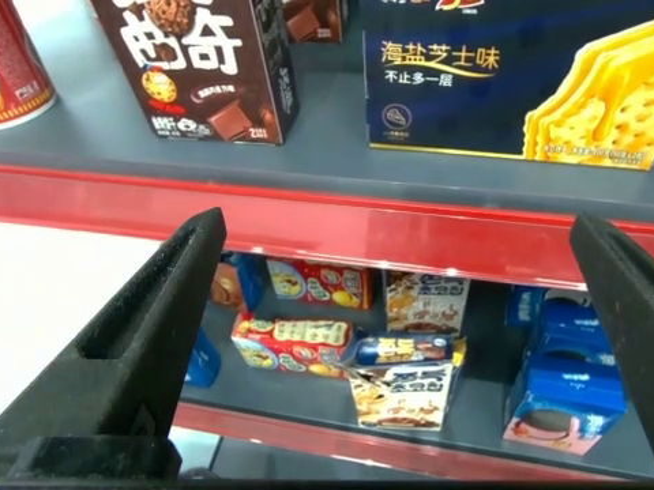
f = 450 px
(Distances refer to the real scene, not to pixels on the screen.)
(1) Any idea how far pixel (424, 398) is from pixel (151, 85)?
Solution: About 0.390 m.
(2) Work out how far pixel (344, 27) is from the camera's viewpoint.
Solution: About 0.364 m.
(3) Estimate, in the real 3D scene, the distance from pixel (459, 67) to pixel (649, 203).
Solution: About 0.120 m.
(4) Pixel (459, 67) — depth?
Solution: About 0.215 m.
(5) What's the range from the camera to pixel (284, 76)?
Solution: About 0.269 m.
